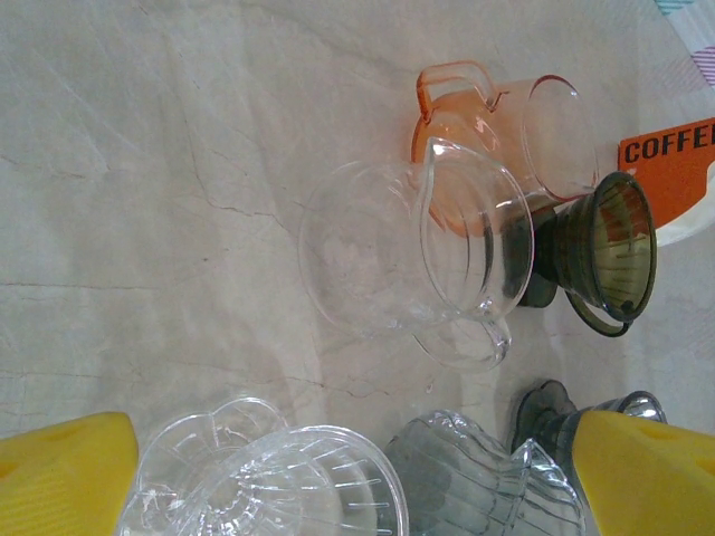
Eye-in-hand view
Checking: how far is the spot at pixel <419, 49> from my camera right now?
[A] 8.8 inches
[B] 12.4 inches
[B]
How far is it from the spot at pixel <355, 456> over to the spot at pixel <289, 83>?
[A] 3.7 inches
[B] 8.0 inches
[B]
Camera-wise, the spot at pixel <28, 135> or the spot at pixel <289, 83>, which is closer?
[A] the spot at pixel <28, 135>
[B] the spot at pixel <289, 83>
[A]
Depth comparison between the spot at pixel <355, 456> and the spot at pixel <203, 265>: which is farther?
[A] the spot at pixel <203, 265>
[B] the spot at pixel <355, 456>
[A]
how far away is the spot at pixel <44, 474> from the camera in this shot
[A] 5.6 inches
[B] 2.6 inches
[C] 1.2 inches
[B]
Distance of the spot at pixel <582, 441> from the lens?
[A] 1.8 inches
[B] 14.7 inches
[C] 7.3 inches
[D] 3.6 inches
[D]
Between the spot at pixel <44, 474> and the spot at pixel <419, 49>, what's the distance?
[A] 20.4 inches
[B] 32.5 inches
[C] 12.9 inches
[C]
